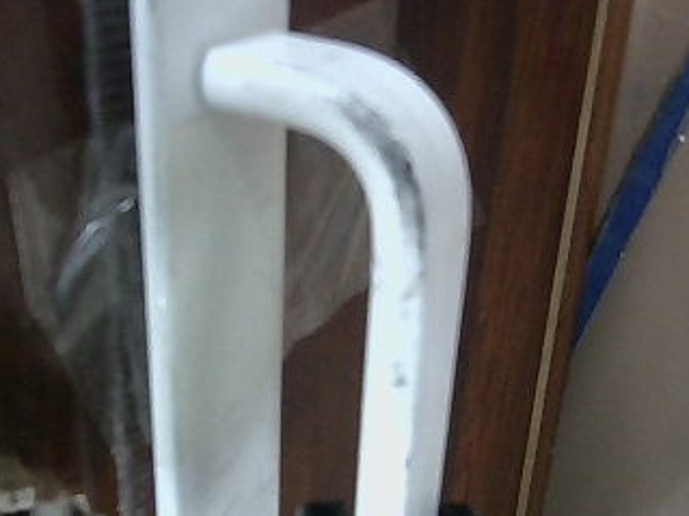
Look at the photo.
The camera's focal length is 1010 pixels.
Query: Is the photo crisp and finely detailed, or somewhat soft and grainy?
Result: Somewhat soft and grainy
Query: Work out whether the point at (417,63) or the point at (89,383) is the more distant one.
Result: the point at (417,63)
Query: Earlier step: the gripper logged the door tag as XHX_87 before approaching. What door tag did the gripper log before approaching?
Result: XHX_87
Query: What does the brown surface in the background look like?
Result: It looks like dark reddish-brown wood with a visible grain.
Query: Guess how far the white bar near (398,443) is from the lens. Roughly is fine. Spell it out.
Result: five inches
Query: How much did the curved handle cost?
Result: Can't tell from the photo
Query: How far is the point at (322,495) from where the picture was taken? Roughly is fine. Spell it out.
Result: seven inches
